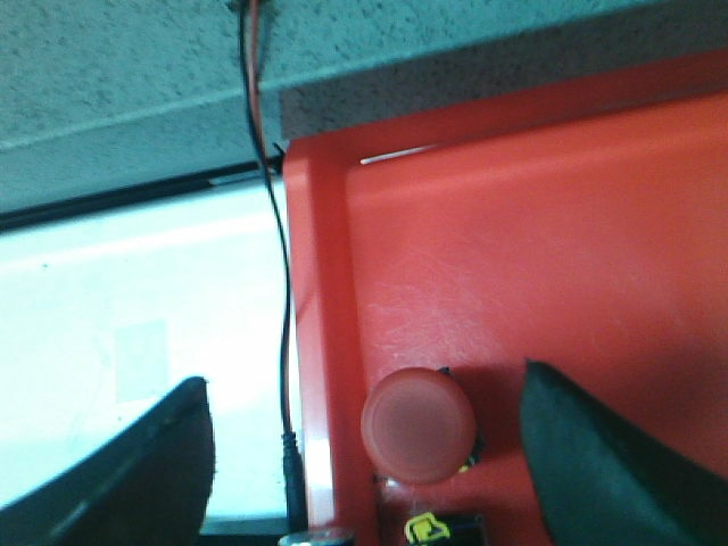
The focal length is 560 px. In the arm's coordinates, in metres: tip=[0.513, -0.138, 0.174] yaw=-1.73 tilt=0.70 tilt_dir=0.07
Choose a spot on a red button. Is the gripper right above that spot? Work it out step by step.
Red button: pixel (416, 423)
Where the gripper would land: (418, 424)
Gap right in the image ≈ 0.000 m
Gap up in the image ≈ 0.000 m
Image right, in the arm's axes = (cos(yaw), sin(yaw)) = (cos(-1.73), sin(-1.73)) = (-0.159, -0.987)
Image up, in the arm's axes = (-sin(yaw), cos(yaw)) = (0.987, -0.159)
Move = gap right · image right + gap up · image up = 0.000 · (-0.159, -0.987) + 0.000 · (0.987, -0.159) = (0.000, 0.000) m
Goal = tip + move = (0.513, -0.138) + (0.000, 0.000) = (0.513, -0.138) m
Distance to move = √(0.000² + 0.000²) = 0.000 m
Lined up (within 0.02 m)? 0.000 < 0.02, so yes
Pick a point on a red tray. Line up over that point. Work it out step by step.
Red tray: pixel (546, 239)
Where the gripper would land: (418, 424)
Gap right in the image ≈ 0.057 m
Gap up in the image ≈ 0.084 m
Image right, in the arm's axes = (cos(yaw), sin(yaw)) = (cos(-1.73), sin(-1.73)) = (-0.159, -0.987)
Image up, in the arm's axes = (-sin(yaw), cos(yaw)) = (0.987, -0.159)
Move = gap right · image right + gap up · image up = 0.057 · (-0.159, -0.987) + 0.084 · (0.987, -0.159) = (0.074, -0.070) m
Goal = tip + move = (0.513, -0.138) + (0.074, -0.070) = (0.587, -0.208) m
Distance to move = √(0.074² + (-0.070)²) = 0.102 m
Already lined up (within 0.02 m)? 0.102 ≥ 0.02, so no
